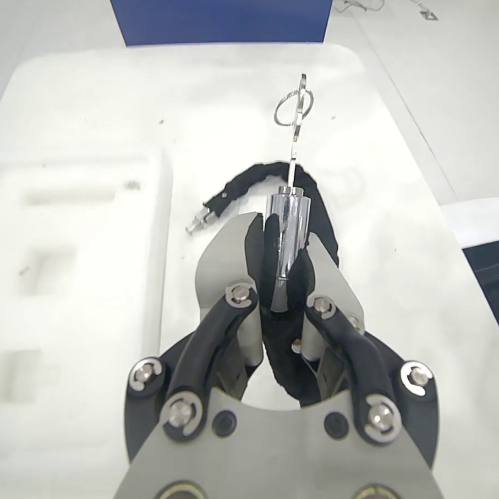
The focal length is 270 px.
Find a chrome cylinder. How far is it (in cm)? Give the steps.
Position in the image: (288, 204)
Edge pixels: (278, 311), (290, 187)
Span in pixels = √((290 − 278)² + (311 − 187)²) = 125 px
True span ≈ 5.7 cm
Distance = focal length × true span / span in pixels = 270 × 5.7 / 125 = 12.3 cm
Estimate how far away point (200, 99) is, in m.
0.398
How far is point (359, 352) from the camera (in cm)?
7.3
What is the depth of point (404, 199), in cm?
35.1
